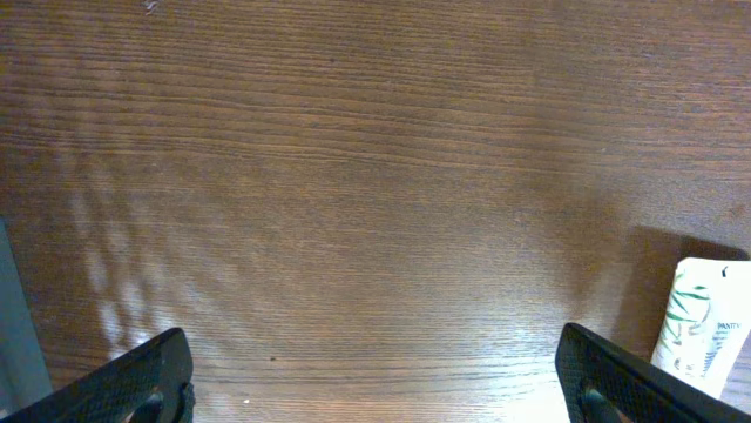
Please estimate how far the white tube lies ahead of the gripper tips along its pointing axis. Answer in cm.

14.0

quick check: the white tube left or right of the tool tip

right

